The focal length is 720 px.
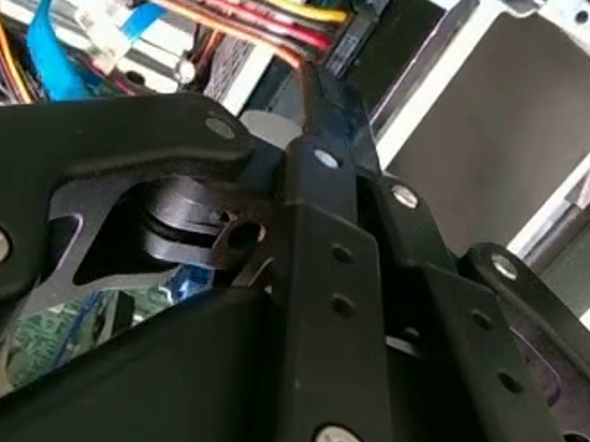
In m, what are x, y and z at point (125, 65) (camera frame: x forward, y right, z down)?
(0.318, -0.077, -0.071)

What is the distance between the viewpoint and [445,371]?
0.09 m

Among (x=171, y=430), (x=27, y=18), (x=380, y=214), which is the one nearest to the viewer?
(x=171, y=430)

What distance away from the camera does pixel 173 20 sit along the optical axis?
0.993 ft

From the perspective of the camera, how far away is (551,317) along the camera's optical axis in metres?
0.12

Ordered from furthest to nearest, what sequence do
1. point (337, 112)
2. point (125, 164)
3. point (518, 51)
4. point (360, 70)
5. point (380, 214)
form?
point (518, 51), point (360, 70), point (337, 112), point (380, 214), point (125, 164)

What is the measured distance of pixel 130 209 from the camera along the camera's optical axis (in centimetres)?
11.3

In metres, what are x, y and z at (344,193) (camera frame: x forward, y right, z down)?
(0.122, 0.008, -0.005)

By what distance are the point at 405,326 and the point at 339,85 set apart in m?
0.07

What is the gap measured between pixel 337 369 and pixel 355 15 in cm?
9.7

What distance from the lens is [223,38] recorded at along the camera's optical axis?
0.24 meters

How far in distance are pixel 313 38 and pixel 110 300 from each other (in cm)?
22.5

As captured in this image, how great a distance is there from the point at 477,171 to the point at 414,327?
0.519 ft

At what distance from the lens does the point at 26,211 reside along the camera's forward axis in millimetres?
79

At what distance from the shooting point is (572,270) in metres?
0.18

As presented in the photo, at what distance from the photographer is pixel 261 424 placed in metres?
0.07

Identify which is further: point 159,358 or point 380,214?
point 380,214

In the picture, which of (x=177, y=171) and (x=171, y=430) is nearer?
(x=171, y=430)

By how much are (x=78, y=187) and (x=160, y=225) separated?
0.94 inches

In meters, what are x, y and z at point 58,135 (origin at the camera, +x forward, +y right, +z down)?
(0.092, -0.031, -0.011)

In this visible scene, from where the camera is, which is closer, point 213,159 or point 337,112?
point 213,159

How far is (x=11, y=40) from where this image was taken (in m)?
0.25

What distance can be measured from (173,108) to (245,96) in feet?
0.22
